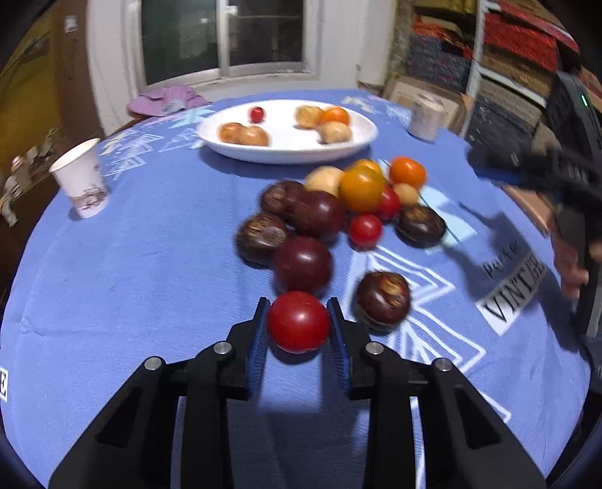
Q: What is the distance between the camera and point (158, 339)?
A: 0.121 m
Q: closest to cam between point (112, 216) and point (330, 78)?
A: point (112, 216)
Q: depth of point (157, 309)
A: 0.135 m
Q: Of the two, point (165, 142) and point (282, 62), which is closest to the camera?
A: point (165, 142)
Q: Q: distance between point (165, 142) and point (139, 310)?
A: 0.333 m
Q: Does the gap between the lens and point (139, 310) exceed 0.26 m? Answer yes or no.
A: no
